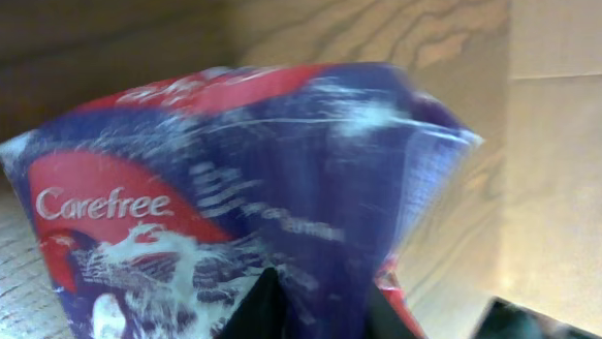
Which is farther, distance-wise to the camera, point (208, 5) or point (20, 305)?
point (208, 5)

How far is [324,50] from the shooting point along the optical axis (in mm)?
212

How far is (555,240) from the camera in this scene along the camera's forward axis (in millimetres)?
527

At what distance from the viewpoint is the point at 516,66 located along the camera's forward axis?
1.575 feet

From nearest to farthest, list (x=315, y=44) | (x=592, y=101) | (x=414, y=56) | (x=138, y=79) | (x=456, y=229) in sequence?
(x=138, y=79), (x=315, y=44), (x=414, y=56), (x=456, y=229), (x=592, y=101)

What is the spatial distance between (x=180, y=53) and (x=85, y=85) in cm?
4.1

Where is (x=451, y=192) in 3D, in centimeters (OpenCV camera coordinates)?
(17.6, 2.7, 38.7)

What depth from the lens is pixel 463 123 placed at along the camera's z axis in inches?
15.13

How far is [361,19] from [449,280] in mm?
337

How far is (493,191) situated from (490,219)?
0.146 feet

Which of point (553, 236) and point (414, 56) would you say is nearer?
point (414, 56)

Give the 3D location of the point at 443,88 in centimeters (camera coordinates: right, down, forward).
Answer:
(14.5, -8.2, 33.8)

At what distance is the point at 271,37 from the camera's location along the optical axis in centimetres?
18.2

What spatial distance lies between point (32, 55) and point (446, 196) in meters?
0.372

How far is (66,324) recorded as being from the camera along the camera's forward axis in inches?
5.09

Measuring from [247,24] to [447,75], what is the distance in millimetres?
247

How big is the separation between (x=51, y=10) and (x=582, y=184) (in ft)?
2.049

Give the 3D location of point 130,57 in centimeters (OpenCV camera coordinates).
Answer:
(-6.8, -4.5, 13.5)

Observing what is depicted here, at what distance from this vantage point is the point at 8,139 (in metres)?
0.112

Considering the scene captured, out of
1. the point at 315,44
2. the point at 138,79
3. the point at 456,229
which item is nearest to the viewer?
the point at 138,79

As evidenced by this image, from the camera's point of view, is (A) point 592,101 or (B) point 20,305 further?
(A) point 592,101

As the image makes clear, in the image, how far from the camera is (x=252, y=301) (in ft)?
0.244

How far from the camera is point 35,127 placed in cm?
11.6
